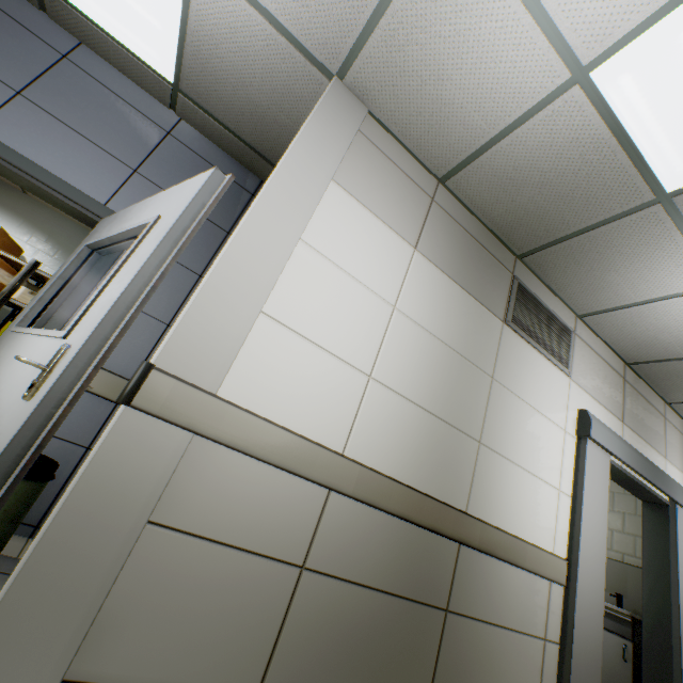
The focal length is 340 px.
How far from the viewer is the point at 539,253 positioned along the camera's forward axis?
2.88 m

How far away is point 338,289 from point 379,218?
0.64 metres

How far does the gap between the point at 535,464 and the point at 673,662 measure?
251 cm

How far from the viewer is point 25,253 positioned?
17.2ft

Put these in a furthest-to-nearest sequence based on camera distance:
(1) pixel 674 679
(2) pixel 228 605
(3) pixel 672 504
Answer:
(3) pixel 672 504 > (1) pixel 674 679 > (2) pixel 228 605

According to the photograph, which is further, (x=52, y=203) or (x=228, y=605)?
(x=52, y=203)

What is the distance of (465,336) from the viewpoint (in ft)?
8.16

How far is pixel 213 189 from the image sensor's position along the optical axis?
1568 millimetres

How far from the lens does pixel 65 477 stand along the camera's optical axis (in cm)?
217

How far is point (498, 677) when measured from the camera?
2.08 m

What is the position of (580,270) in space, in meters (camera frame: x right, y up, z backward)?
(2.01, 0.60, -2.88)

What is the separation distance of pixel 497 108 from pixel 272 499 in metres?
2.54

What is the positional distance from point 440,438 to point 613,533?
4.25m

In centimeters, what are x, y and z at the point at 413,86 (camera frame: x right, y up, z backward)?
(45, 159, -213)

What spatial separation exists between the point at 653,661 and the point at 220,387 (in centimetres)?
474

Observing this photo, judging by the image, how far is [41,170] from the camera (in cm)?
238

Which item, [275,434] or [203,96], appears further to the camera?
[203,96]

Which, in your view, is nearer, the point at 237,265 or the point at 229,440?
the point at 229,440

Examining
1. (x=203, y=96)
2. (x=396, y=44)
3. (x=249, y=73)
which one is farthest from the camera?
(x=203, y=96)

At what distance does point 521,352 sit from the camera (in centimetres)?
281

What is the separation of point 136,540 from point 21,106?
3.05 meters

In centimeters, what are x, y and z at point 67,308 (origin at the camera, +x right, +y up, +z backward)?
(-185, 22, -231)

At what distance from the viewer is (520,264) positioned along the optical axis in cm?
304
